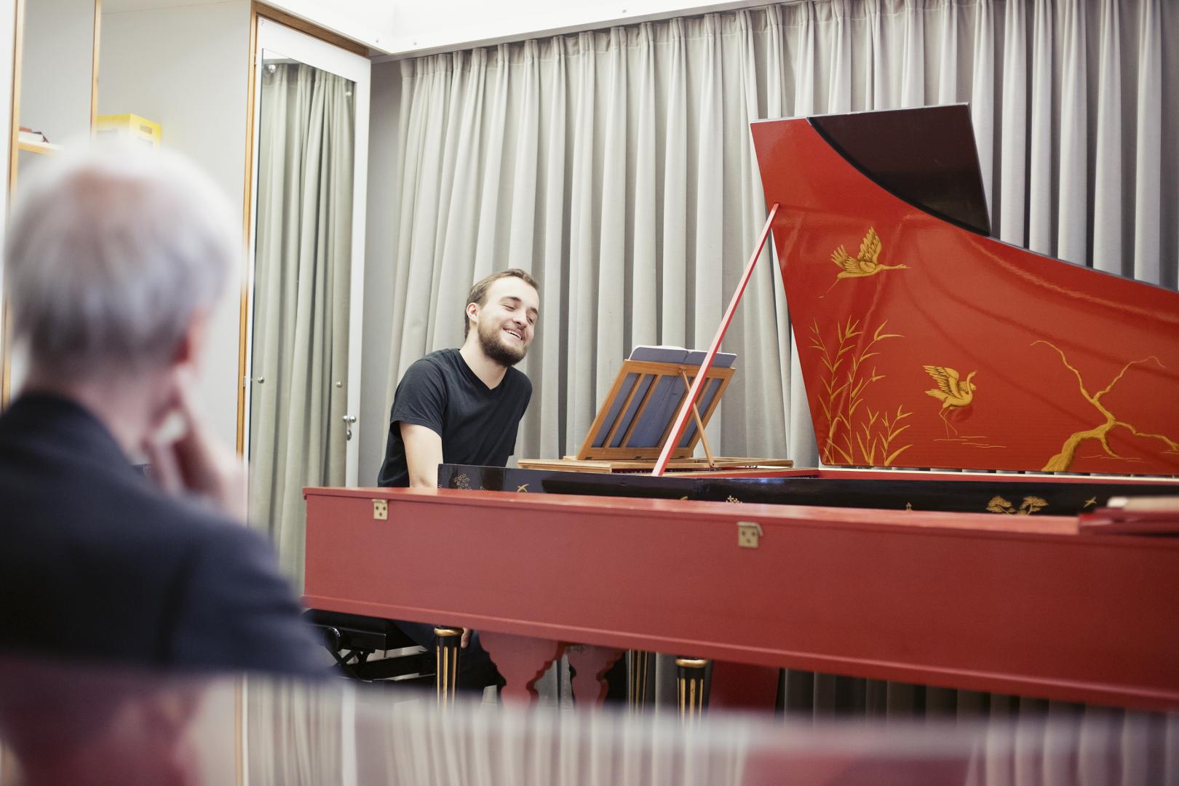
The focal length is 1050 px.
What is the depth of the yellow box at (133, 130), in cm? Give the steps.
Opposite edges: (96, 119), (161, 133)
True span ≈ 21.9 cm
Span in pixels = √((161 − 96)² + (133 − 119)²) = 66 px
Distance = focal length × true span / span in pixels = 1050 × 21.9 / 66 = 348.4 cm
